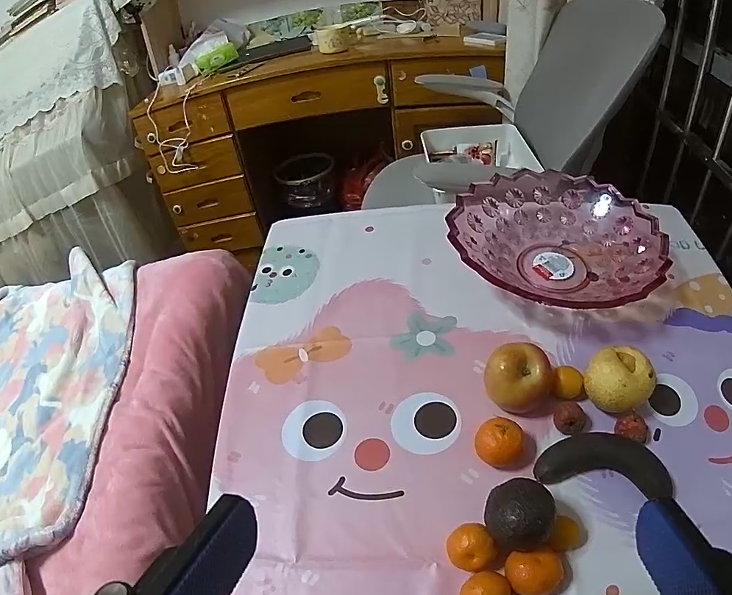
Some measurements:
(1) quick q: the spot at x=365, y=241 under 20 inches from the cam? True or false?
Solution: false
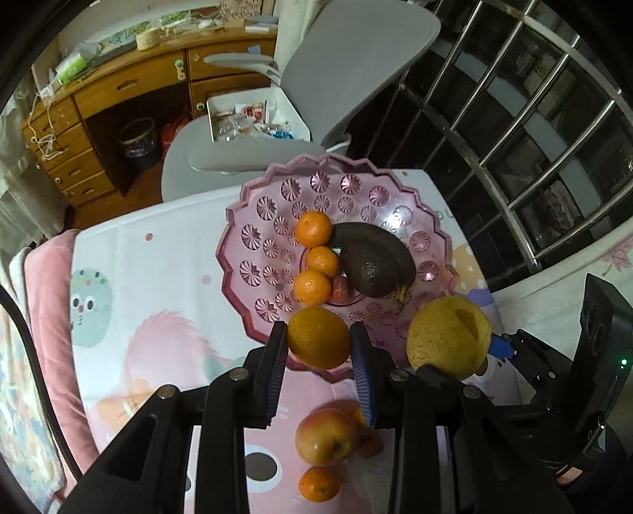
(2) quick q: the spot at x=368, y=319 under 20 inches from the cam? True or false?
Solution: true
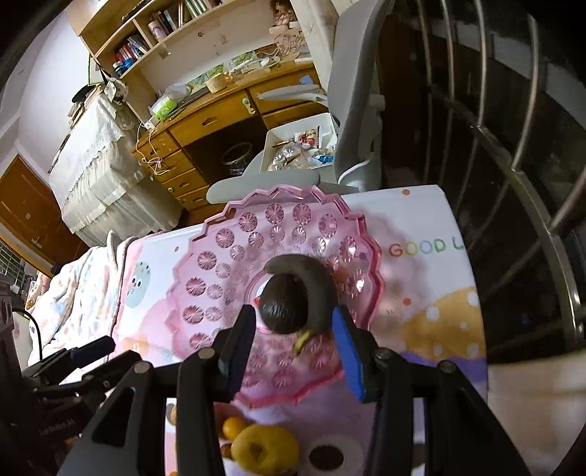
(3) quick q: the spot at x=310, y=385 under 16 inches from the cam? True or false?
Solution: true
